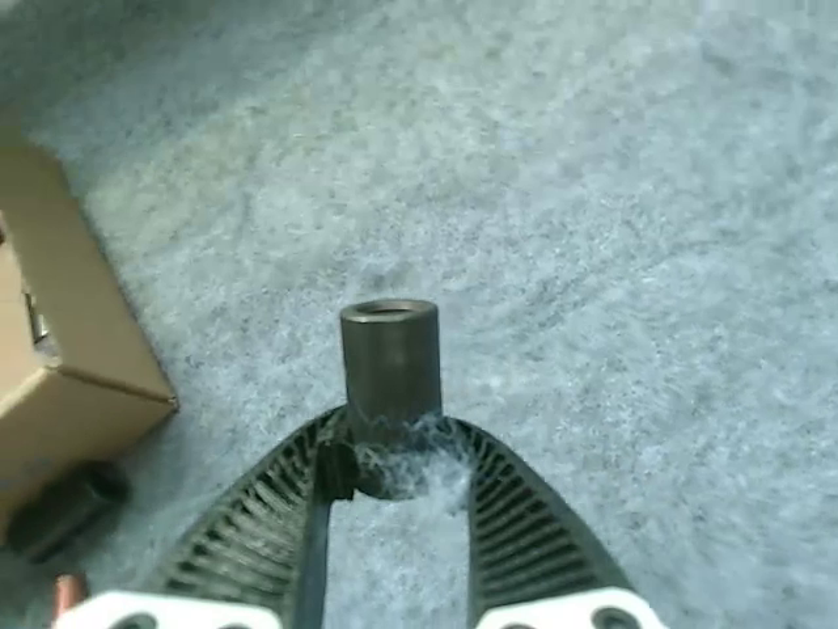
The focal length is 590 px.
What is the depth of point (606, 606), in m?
0.076
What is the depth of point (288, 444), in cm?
10.9
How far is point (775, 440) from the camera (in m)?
0.149
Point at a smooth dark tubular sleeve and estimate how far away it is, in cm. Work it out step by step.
Pixel: (388, 355)
Edges: (388, 301), (397, 454)
Size in the image = √((397 − 388)² + (454 − 301)²) = 153 px
Physical size ≈ 2.7 cm
Depth = focal length × physical size / size in the image = 590 × 2.7 / 153 = 10.4 cm
